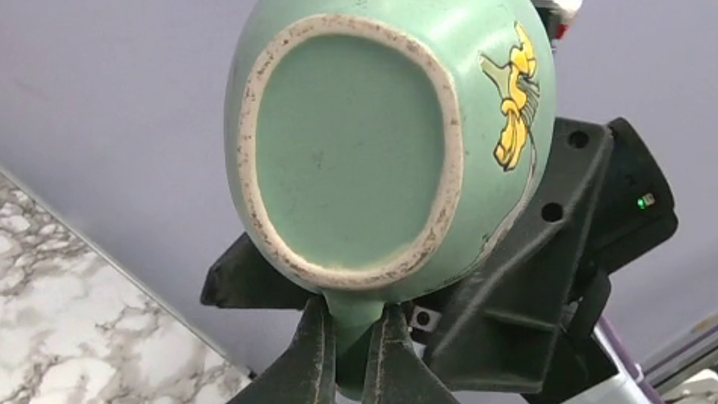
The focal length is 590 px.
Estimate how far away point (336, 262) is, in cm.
11.6
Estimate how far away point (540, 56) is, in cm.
12.1
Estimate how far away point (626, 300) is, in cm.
71.4
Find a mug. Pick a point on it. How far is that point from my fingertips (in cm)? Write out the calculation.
Where the fingertips would meet: pixel (361, 318), depth ≈ 14.9 cm
Mug: pixel (390, 93), depth ≈ 10.3 cm
Forward = object depth − fingertip depth = 10.3 − 14.9 = -4.6 cm
Right of the fingertips ≈ 0.7 cm
Down from the fingertips ≈ -4.5 cm
Distance = √(forward² + right² + down²) = √((-4.6)² + 0.7² + (-4.5)²) = 6.5 cm
